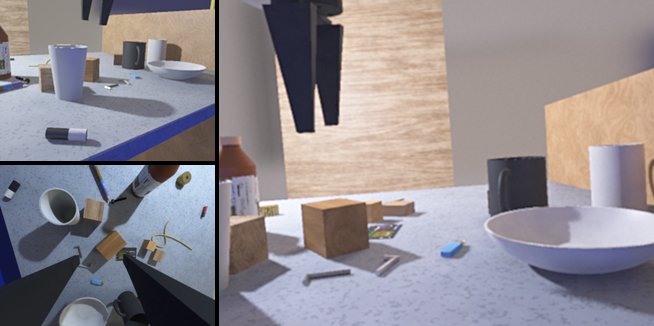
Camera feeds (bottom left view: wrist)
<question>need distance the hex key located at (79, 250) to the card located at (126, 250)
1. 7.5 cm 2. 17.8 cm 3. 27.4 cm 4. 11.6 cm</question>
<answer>2</answer>
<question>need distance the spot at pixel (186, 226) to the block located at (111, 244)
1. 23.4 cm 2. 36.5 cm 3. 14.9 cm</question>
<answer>2</answer>
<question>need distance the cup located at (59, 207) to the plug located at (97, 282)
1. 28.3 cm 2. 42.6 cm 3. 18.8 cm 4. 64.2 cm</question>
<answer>1</answer>
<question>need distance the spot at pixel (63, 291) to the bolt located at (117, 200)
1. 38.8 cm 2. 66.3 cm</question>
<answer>1</answer>
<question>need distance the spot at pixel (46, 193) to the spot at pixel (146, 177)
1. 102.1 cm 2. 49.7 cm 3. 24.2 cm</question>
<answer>3</answer>
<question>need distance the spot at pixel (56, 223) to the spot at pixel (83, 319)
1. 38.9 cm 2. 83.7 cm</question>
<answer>1</answer>
